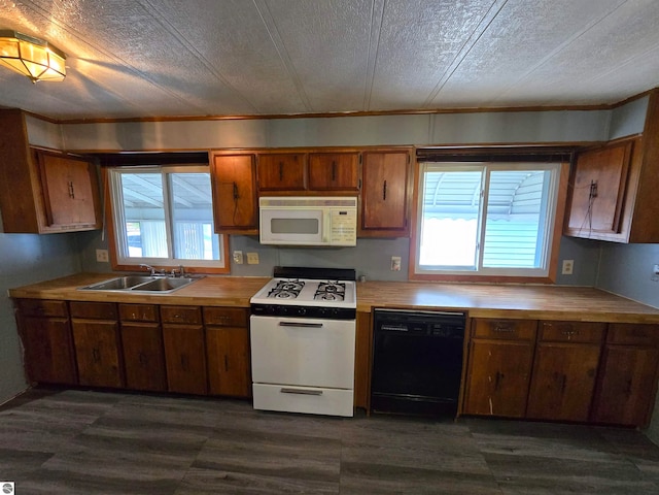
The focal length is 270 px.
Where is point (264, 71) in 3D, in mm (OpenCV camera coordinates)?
(-366, -984, 1541)

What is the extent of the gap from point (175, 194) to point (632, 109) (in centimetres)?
368

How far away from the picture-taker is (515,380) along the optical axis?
199 centimetres

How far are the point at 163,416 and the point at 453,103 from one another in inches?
127

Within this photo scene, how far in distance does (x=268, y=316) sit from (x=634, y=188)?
2593mm

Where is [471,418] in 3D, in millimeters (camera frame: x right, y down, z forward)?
(1087, 1309, 2111)

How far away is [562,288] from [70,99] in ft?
13.5

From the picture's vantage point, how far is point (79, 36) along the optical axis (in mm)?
1237

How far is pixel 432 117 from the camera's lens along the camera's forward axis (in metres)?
2.16

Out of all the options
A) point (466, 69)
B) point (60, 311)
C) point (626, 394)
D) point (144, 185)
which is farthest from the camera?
point (144, 185)

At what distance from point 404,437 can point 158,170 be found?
310cm

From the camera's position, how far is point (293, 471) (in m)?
1.67

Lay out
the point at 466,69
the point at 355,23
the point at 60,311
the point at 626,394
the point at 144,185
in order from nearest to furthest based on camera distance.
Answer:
the point at 355,23 → the point at 466,69 → the point at 626,394 → the point at 60,311 → the point at 144,185

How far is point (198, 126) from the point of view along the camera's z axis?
2.32 m

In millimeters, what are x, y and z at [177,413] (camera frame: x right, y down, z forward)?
(-1187, 1291, 2148)

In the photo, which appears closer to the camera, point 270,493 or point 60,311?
point 270,493

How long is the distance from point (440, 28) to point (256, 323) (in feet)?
6.57

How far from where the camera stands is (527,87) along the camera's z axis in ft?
5.70

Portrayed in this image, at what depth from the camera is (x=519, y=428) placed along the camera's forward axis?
202 centimetres

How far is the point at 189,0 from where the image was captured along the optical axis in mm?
1010

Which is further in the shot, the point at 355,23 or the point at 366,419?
the point at 366,419

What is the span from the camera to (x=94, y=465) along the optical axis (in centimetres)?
170

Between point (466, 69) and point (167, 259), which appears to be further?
point (167, 259)
